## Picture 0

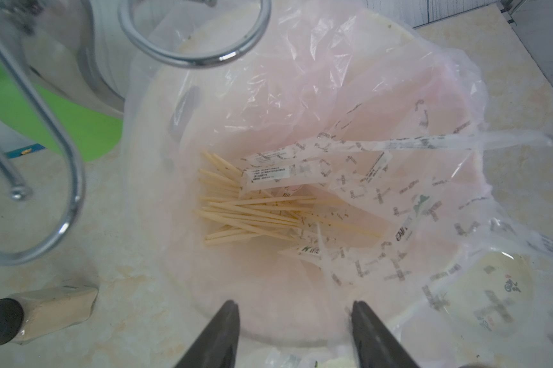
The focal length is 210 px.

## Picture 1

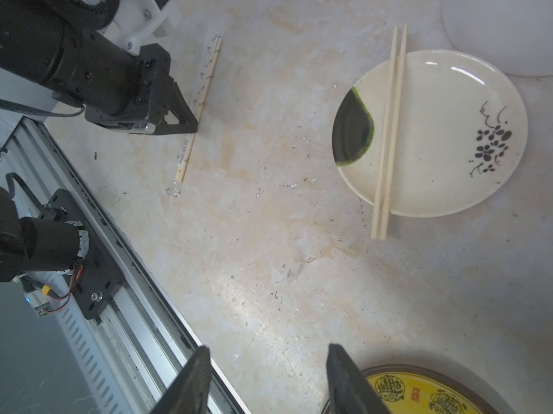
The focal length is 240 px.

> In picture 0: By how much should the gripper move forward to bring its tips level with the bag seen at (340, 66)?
4.9 inches
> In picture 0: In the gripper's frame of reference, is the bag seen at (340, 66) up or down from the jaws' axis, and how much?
3.6 inches up
